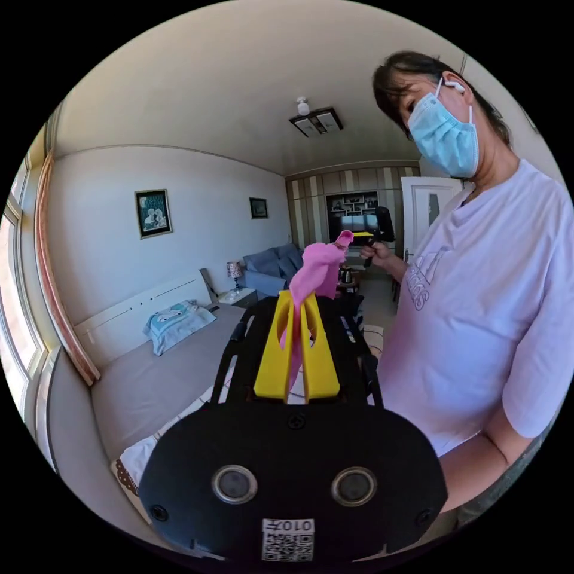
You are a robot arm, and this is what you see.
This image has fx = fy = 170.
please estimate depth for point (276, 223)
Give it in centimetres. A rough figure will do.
~431 cm

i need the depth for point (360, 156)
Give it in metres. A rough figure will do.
~3.12 m

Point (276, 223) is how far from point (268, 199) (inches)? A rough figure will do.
~27 in

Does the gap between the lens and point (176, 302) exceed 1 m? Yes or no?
yes

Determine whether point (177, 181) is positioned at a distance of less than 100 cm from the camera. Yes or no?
no

